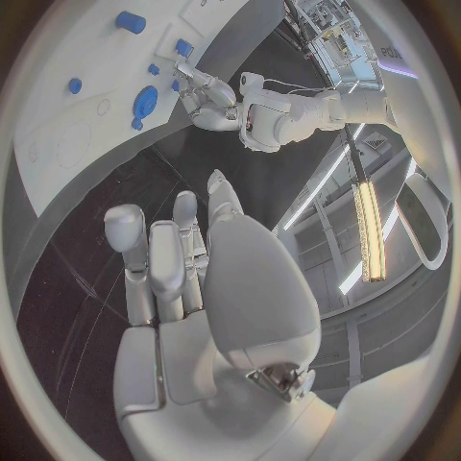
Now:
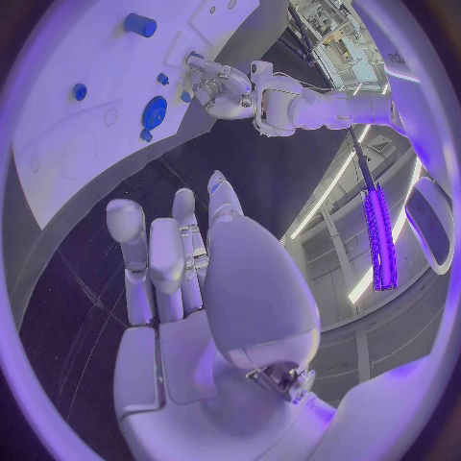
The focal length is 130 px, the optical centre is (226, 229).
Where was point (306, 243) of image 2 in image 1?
[299, 234]
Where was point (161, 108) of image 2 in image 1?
[152, 97]
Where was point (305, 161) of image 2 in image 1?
[299, 153]
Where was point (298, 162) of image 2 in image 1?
[291, 154]
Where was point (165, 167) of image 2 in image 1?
[157, 156]
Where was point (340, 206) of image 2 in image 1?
[333, 200]
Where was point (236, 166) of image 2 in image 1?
[229, 156]
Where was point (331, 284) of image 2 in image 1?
[323, 276]
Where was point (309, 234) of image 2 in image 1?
[302, 226]
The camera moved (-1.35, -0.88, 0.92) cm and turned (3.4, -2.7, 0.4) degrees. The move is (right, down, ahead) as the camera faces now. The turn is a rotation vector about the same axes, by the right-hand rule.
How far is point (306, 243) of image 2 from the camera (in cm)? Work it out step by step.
Same point in image 1: (299, 234)
Lens distortion: too large to triangulate
Depth ≈ 285.5 cm
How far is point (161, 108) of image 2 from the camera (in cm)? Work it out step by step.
Same point in image 1: (152, 97)
Lens distortion: too large to triangulate
Depth ≈ 19.2 cm
